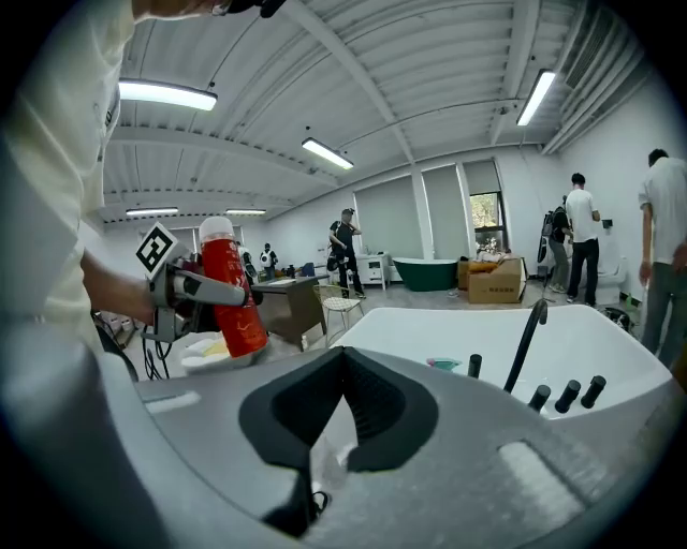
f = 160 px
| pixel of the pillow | not in view |
